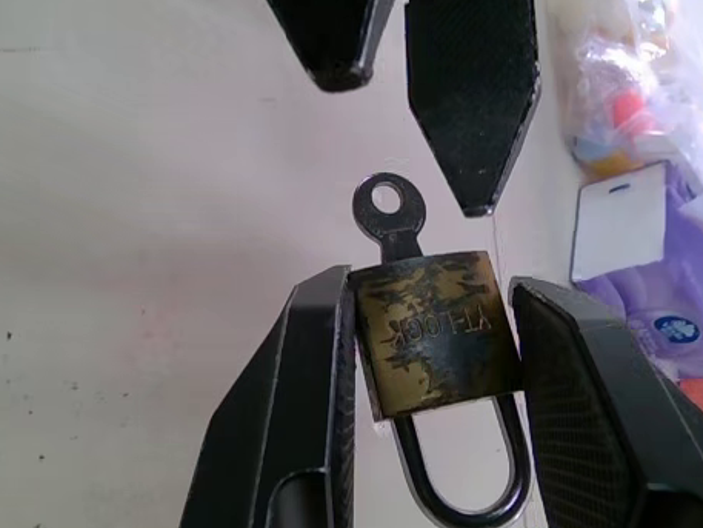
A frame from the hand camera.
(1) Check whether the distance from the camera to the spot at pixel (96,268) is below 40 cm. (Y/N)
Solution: Y.
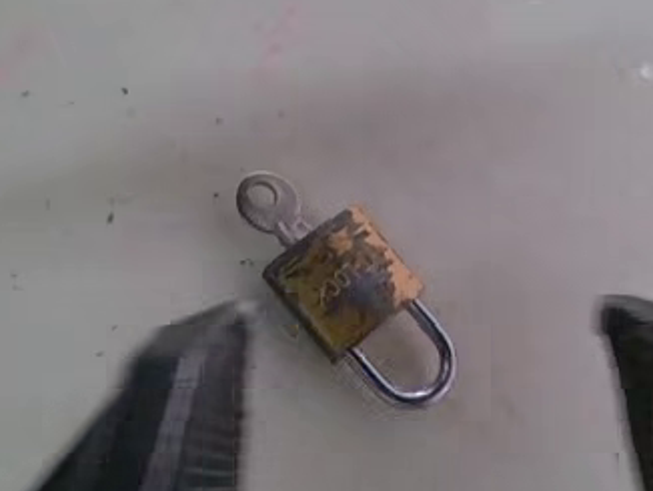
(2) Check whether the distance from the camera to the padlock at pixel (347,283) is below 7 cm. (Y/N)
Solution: N.
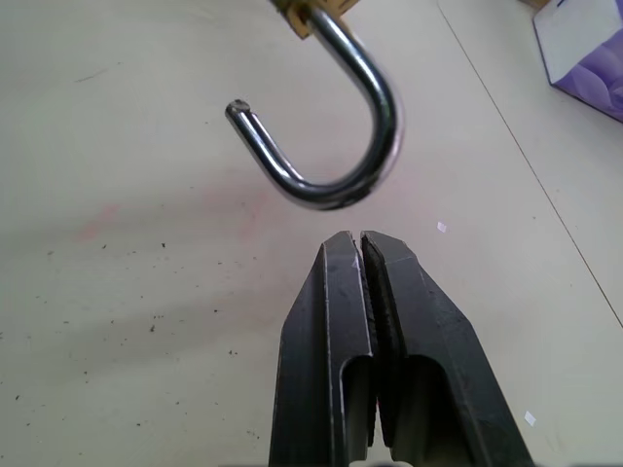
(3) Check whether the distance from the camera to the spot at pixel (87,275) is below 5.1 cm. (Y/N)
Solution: N.
